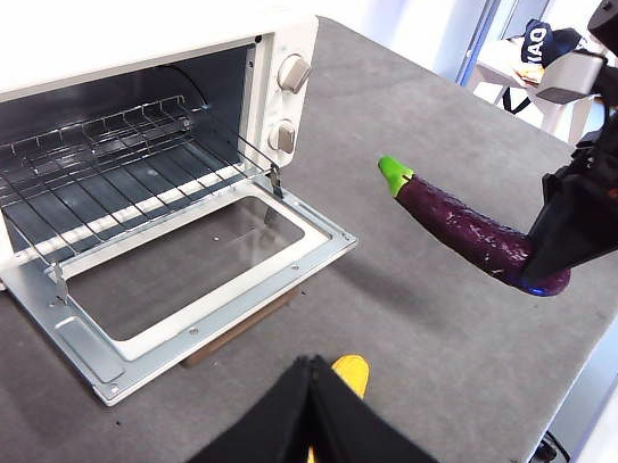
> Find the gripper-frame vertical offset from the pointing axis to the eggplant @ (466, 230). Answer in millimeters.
Down by 40 millimeters.
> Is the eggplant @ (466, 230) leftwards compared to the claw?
No.
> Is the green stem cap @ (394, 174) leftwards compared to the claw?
No.
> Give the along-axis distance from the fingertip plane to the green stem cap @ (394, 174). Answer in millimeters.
Approx. 331 millimeters.
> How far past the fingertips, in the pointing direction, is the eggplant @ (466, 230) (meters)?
Approx. 0.276 meters.
